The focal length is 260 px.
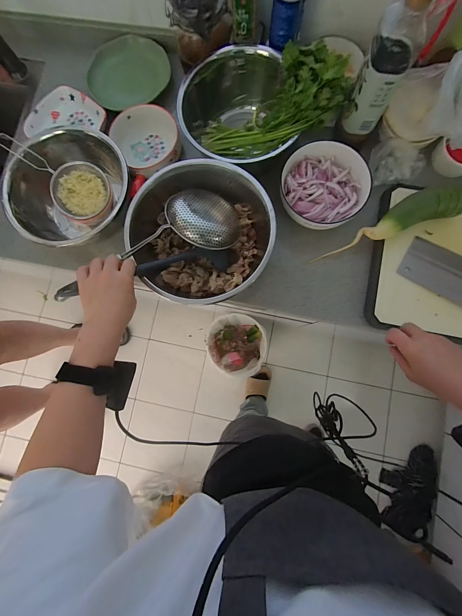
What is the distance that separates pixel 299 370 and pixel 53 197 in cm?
115.4

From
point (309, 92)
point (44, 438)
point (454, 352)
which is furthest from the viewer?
point (309, 92)

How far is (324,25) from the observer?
1.739 feet

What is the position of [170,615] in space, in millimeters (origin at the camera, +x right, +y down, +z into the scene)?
(-39, 199, 169)

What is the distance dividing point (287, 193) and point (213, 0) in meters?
0.337

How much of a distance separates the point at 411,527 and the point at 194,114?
160.5 centimetres

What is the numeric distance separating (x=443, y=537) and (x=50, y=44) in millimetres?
2008

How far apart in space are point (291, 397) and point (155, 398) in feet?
2.184

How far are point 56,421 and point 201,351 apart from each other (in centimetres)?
101.1

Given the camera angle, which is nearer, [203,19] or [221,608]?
[221,608]

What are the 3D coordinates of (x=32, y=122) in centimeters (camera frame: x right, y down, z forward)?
(-47.3, -44.3, 62.4)

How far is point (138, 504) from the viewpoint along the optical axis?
3.644ft

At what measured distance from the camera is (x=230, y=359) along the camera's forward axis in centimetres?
106.5

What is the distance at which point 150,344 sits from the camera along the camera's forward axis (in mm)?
1314

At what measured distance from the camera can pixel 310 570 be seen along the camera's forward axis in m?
0.201

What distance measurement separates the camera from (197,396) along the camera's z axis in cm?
128.0

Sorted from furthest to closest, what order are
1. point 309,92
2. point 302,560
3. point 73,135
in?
point 73,135 → point 309,92 → point 302,560

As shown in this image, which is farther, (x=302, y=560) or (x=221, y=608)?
(x=302, y=560)

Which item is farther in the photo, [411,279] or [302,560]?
[411,279]

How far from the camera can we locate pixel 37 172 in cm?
54.7

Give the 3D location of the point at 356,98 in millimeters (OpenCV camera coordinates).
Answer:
(227, -377, 472)

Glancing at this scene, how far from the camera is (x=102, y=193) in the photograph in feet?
1.857

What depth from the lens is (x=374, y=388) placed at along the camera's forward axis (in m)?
1.217
